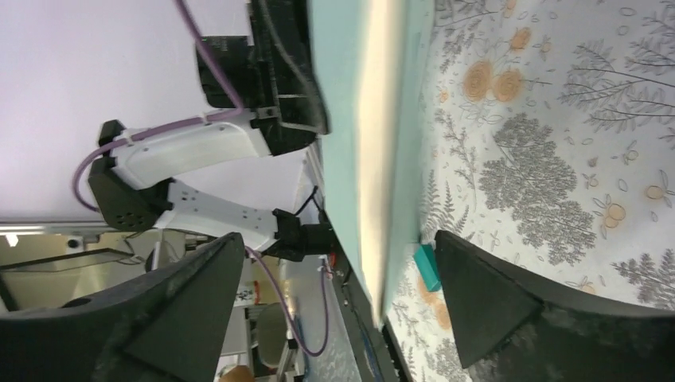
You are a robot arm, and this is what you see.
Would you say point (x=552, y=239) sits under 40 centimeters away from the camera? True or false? true
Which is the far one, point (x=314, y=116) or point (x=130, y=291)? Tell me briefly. Of the pair point (x=314, y=116) and point (x=130, y=291), the one farther out is point (x=314, y=116).
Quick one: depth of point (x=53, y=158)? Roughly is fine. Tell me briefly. The camera is separated from point (x=53, y=158) by 76 centimeters.
